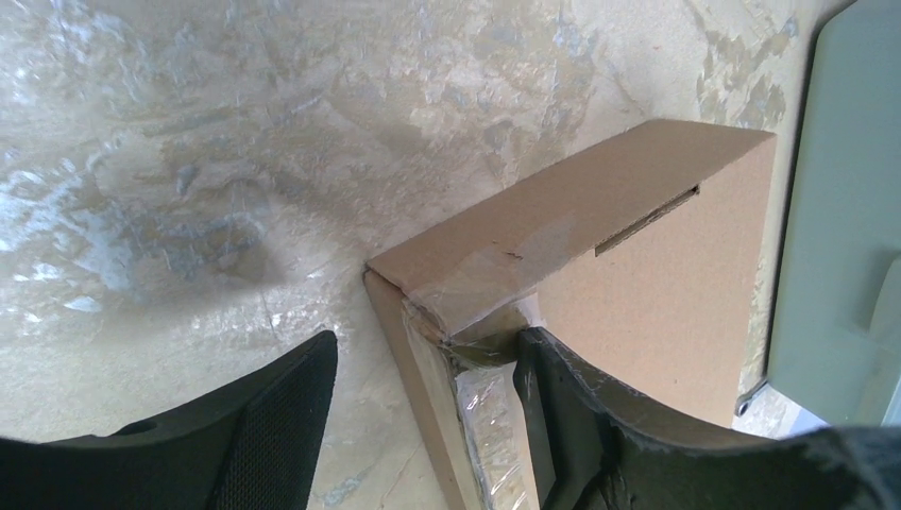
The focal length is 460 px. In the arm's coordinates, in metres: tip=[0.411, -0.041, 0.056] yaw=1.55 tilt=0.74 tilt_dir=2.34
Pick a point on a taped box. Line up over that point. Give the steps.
Taped box: pixel (605, 254)
Where the gripper would land: (433, 333)
Error right in the image ≈ 0.059 m
Error up in the image ≈ 0.021 m
Image right, in the arm's axes = (cos(yaw), sin(yaw)) = (cos(1.55), sin(1.55)) = (0.021, 1.000)
Image up, in the arm's axes = (-sin(yaw), cos(yaw)) = (-1.000, 0.021)
Move = error right · image right + error up · image up = 0.059 · (0.021, 1.000) + 0.021 · (-1.000, 0.021) = (-0.020, 0.059) m
New position = tip + move = (0.411, -0.041) + (-0.020, 0.059) = (0.391, 0.018) m
Distance to move = √((-0.020)² + 0.059²) = 0.062 m
Already lined up (within 0.02 m)? 0.062 ≥ 0.02, so no
